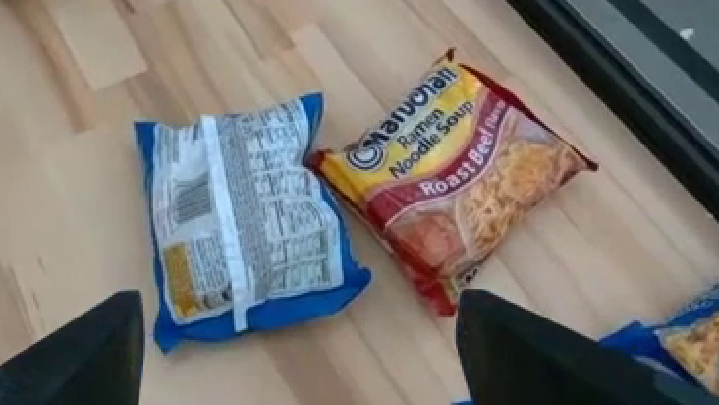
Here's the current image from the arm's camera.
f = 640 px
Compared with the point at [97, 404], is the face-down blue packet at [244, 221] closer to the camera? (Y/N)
N
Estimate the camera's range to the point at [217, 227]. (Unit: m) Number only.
0.325
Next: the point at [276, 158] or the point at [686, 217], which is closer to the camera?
point at [276, 158]
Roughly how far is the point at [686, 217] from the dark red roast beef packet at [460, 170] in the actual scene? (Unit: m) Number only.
0.151
